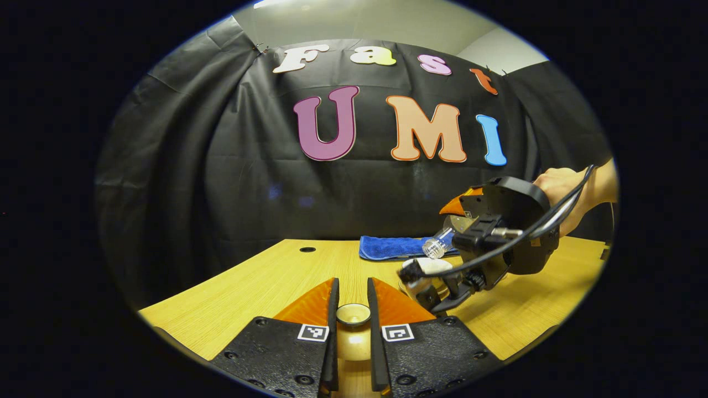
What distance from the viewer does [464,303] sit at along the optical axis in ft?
0.644

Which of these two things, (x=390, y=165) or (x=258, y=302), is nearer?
(x=258, y=302)

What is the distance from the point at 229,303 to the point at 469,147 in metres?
0.922

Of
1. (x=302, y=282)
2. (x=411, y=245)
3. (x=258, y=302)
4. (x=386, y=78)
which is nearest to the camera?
(x=258, y=302)

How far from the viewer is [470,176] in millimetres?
608

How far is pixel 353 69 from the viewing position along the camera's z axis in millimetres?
588

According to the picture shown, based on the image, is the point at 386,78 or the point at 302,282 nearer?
the point at 302,282

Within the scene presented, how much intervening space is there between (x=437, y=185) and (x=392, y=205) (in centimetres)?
20.1

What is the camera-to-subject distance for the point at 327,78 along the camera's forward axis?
1.942 feet

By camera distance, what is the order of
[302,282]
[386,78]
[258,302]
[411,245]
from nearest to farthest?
[258,302], [302,282], [411,245], [386,78]

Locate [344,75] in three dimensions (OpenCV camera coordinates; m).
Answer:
(-0.040, -0.644, 0.590)

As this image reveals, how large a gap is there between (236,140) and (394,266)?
0.762m

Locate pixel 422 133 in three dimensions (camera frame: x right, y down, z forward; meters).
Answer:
(0.262, -0.301, 0.589)

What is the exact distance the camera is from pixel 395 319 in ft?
0.268

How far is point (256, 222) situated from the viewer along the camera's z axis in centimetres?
62.8

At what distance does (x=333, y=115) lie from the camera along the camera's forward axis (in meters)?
0.600

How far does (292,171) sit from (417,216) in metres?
0.527

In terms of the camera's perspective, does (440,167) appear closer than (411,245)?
No

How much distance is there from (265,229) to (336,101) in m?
0.613

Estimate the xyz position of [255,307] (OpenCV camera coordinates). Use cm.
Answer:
(-15.3, 18.6, 20.0)

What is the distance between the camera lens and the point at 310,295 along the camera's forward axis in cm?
11.6

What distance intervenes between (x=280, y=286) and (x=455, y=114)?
0.903 metres

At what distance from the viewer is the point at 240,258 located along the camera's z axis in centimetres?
58.5
